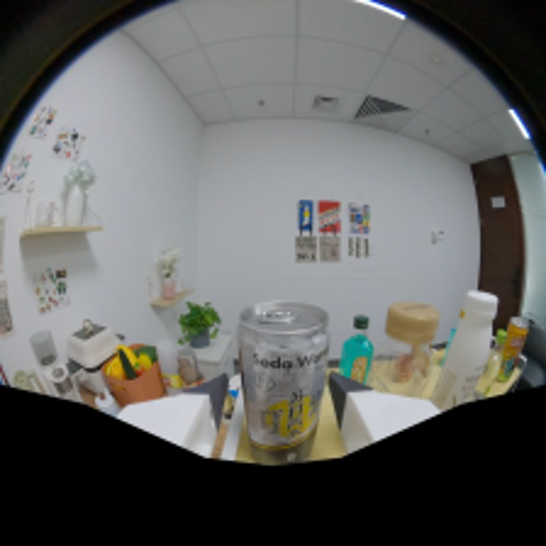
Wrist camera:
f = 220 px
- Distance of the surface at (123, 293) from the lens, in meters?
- Approximately 0.900m.
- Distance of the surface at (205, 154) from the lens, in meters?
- Approximately 1.805m.
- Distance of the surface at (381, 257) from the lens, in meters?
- Approximately 1.863m.
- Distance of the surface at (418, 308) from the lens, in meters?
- Approximately 0.115m.
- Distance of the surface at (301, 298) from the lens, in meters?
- Approximately 1.953m.
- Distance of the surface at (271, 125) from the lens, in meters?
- Approximately 1.734m.
